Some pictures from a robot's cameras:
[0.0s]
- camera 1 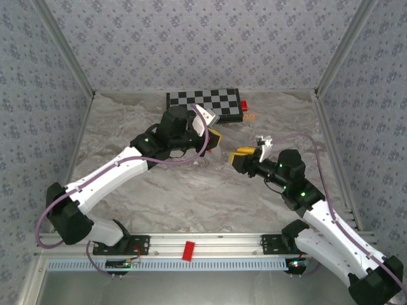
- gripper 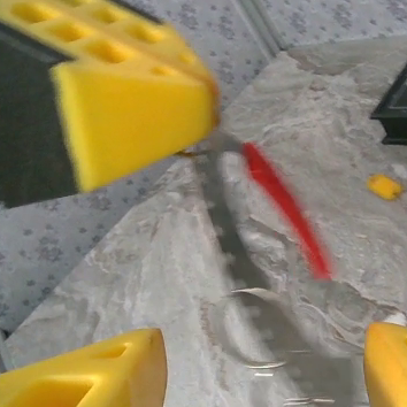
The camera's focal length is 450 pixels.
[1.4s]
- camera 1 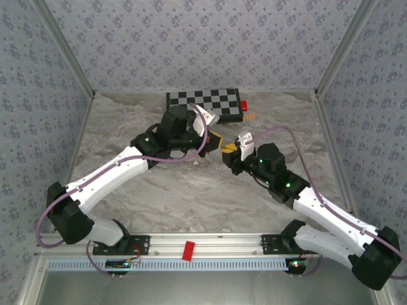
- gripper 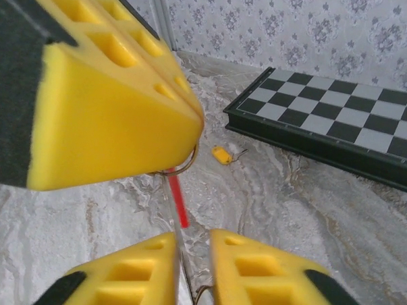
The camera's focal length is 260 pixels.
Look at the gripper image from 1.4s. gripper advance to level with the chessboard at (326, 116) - 337 mm
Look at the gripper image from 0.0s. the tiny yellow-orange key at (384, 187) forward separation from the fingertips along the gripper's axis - 356 mm
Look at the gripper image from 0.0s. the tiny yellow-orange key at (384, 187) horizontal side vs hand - right
